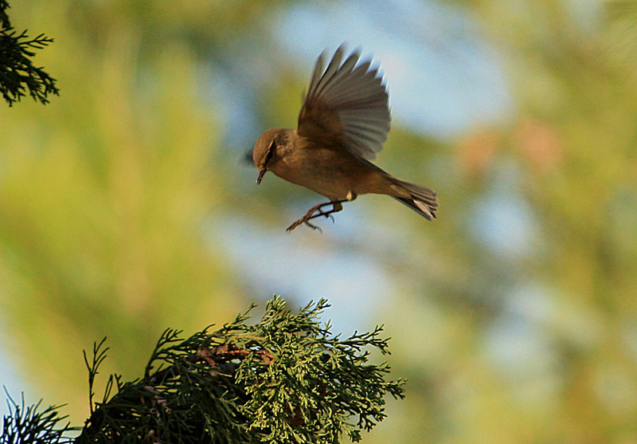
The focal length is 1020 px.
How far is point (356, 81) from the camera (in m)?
0.56
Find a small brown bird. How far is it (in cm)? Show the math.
Position in the image: (338, 142)
Opposite edges: (319, 56), (356, 196)
Apparent size = √((356 - 319)² + (196 - 56)²) = 145 px
Real size ≈ 8.3 cm
Distance = focal length × real size / apparent size = 1020 × 8.3 / 145 = 58.4 cm
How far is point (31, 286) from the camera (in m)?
0.82
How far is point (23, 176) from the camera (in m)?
0.84
